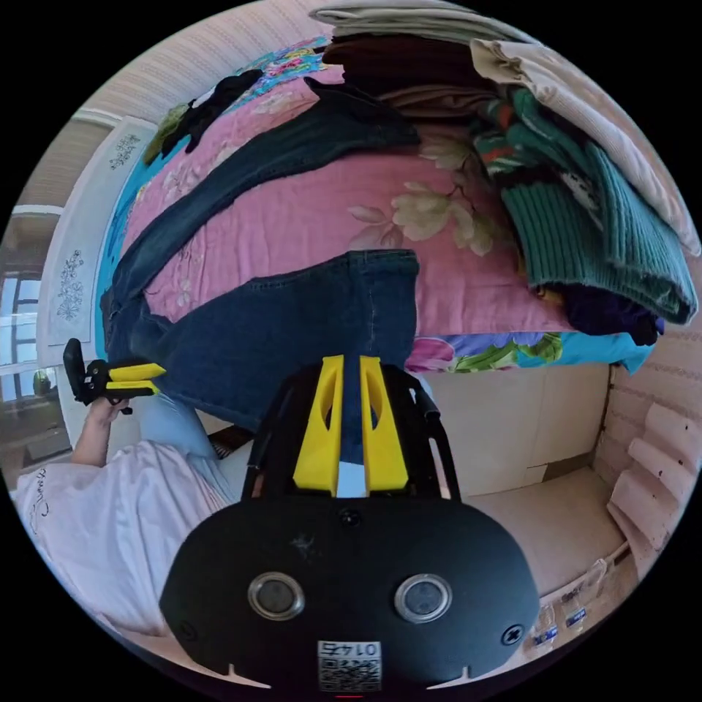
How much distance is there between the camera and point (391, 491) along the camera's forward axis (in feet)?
0.187

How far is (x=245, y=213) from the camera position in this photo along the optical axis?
26.1 centimetres

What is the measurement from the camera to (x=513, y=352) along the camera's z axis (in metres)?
0.214

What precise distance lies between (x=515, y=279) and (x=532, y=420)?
0.842m

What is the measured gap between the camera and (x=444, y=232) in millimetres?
199

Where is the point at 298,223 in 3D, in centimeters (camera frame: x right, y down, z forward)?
(-7.3, -18.3, 24.0)

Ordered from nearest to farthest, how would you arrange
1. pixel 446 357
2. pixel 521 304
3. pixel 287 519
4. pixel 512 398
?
pixel 287 519 < pixel 521 304 < pixel 446 357 < pixel 512 398

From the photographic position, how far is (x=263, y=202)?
251 millimetres

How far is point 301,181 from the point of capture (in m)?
0.234

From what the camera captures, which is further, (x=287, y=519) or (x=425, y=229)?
(x=425, y=229)

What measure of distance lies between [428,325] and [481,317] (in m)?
0.064

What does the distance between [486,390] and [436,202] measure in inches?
29.24

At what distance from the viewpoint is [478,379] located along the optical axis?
0.715m

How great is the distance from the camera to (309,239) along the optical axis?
0.237m

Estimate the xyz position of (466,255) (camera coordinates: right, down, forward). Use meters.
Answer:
(0.130, -0.116, 0.196)

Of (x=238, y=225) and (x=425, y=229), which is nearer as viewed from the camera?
(x=425, y=229)

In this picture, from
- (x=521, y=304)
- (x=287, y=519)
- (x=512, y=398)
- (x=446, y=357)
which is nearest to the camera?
(x=287, y=519)

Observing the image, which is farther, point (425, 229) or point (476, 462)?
point (476, 462)

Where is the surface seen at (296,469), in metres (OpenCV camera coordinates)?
(-0.019, 0.037, 0.062)

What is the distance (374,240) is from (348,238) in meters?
0.032

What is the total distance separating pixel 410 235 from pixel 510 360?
203mm

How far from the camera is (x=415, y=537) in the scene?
0.039m

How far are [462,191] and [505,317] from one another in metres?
0.170
